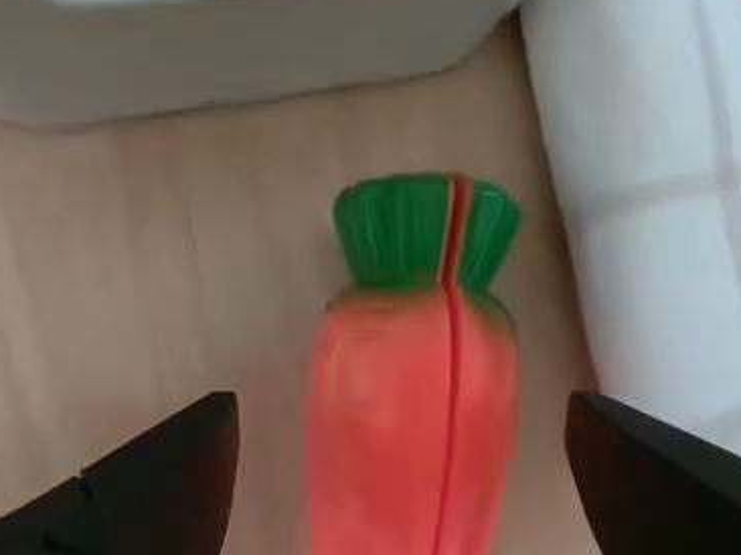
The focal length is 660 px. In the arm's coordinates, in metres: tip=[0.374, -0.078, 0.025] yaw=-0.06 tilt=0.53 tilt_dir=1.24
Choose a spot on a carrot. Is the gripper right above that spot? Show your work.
Carrot: at (416, 450)
Spot straight below the gripper: (410, 427)
Error right in the picture: about -0.001 m
Error up in the picture: about -0.003 m
Picture right, in the arm's axes = (cos(yaw), sin(yaw)) = (cos(-0.06), sin(-0.06)) = (0.998, -0.060)
Picture up, in the arm's axes = (-sin(yaw), cos(yaw)) = (0.060, 0.998)
Move = error right * picture right + error up * picture up = -0.001 * (0.998, -0.060) + (-0.003) * (0.060, 0.998) = (-0.001, -0.003) m
Goal = tip + move = (0.374, -0.078) + (-0.001, -0.003) = (0.373, -0.081) m
Length of the move = sqrt((-0.001)^2 + (-0.003)^2) = 0.003 m
Lined up (within 0.02 m)? 0.003 < 0.02, so yes
